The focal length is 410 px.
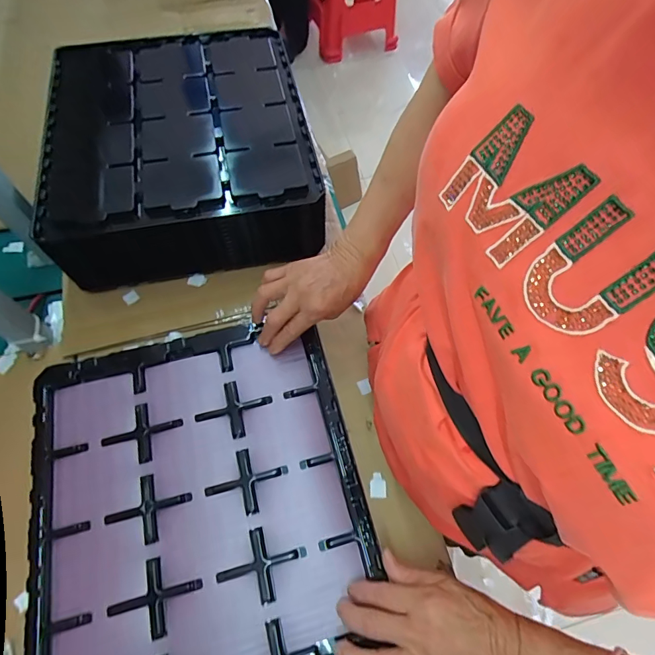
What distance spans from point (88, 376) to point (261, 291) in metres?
0.24

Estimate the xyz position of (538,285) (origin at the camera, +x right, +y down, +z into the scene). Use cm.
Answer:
(8.7, -1.7, 17.1)

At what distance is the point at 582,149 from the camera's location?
0.15 meters

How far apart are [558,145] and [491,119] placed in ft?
0.10

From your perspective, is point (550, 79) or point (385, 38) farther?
point (385, 38)

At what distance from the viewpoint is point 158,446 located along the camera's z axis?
0.46m

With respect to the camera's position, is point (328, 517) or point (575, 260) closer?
point (575, 260)

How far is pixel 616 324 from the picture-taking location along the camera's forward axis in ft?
0.50

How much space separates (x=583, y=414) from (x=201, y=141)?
0.54 metres

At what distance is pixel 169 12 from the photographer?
38.45 inches

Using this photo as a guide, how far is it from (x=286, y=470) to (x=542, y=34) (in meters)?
0.42

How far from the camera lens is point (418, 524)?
18.00 inches

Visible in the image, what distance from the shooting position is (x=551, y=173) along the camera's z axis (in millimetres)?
163

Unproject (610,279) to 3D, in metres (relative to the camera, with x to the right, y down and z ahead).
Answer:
(0.106, -0.018, 0.154)

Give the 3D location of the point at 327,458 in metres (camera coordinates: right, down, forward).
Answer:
(0.000, 0.145, 0.458)

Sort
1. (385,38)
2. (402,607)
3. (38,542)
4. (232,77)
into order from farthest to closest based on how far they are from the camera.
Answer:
(385,38)
(232,77)
(38,542)
(402,607)

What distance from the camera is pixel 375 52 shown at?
231.2 cm

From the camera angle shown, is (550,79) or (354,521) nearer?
(550,79)

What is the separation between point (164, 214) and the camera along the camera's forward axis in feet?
1.64

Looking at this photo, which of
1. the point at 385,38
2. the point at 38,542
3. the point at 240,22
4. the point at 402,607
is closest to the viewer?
the point at 402,607

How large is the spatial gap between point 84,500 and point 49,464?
0.191 feet

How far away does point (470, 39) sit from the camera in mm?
238

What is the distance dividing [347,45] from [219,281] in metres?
2.18
